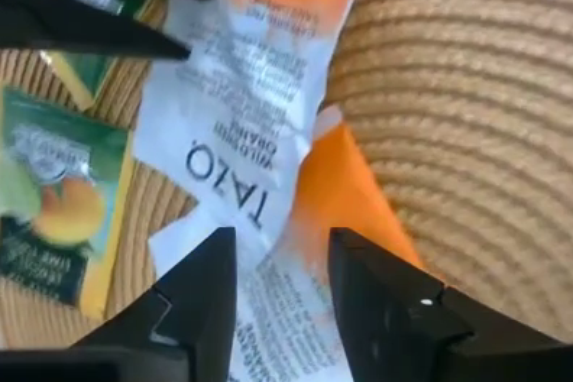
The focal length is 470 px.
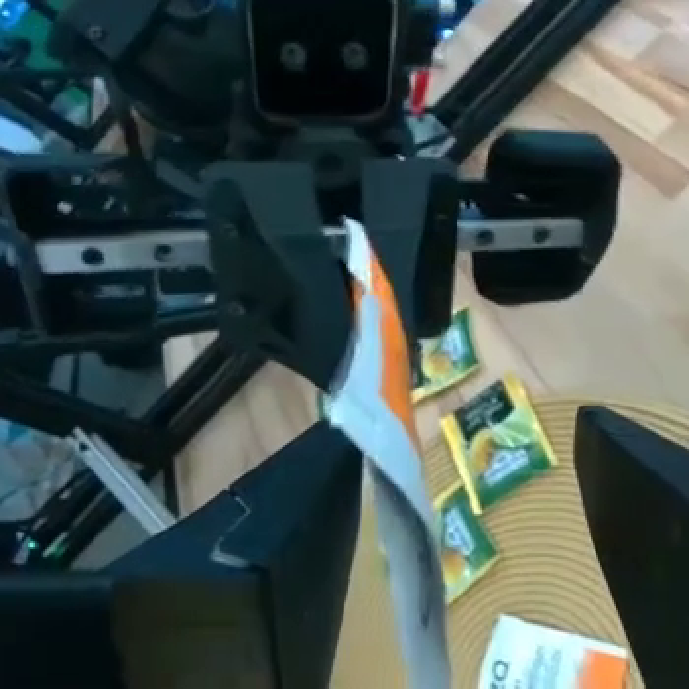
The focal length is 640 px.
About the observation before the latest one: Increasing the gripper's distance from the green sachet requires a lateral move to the right.
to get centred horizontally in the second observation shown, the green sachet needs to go left.
